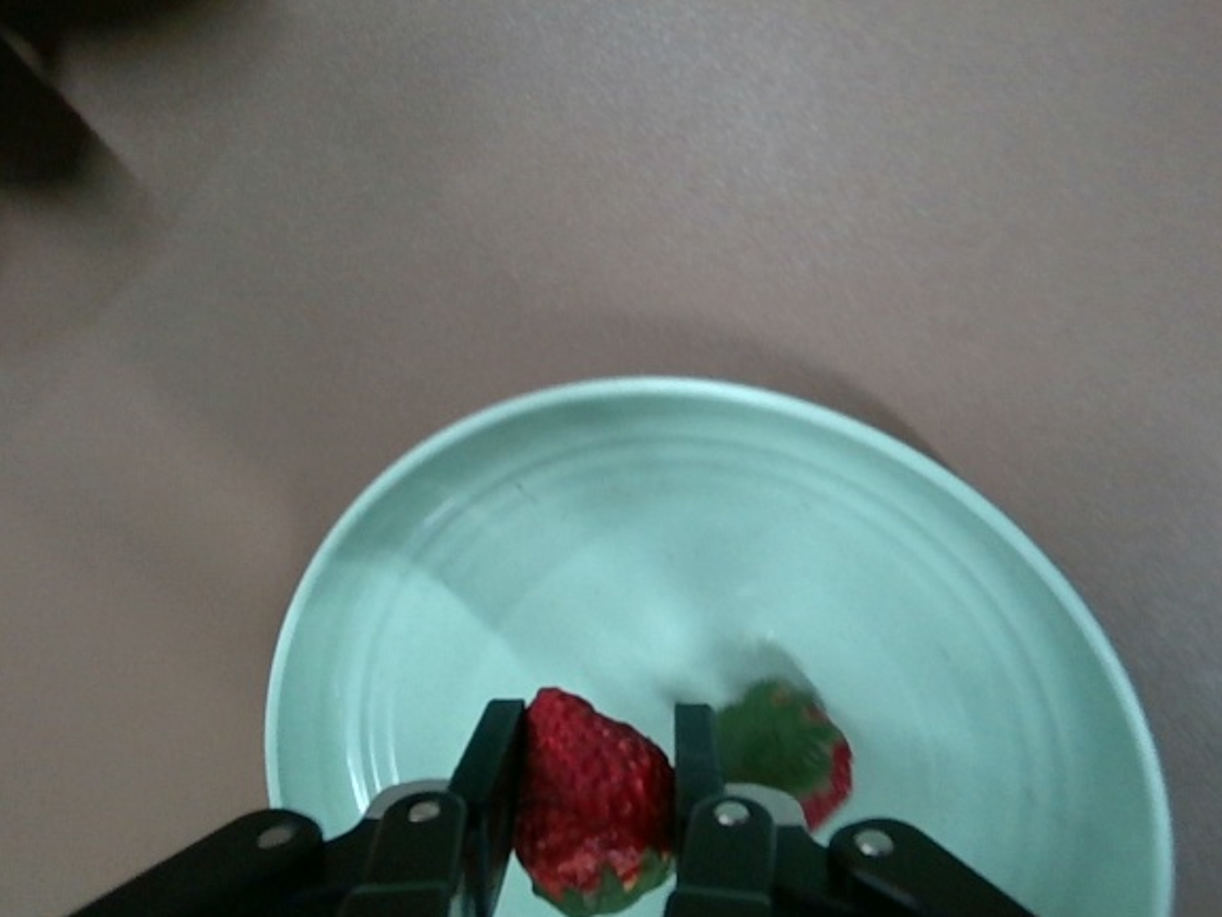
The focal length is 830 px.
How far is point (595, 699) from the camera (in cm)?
20.3
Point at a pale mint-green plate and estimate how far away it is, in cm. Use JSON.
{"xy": [635, 544], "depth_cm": 19.3}
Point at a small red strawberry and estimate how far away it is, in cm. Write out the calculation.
Location: (781, 741)
Endpoints: (723, 709), (851, 784)
Size in pixels = √((851 - 723)² + (784 - 709)²) = 148 px
True size ≈ 3.2 cm
Distance from the camera = focal length × true size / size in pixels = 830 × 3.2 / 148 = 17.9 cm
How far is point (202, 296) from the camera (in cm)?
21.3
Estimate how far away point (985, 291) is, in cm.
16.9
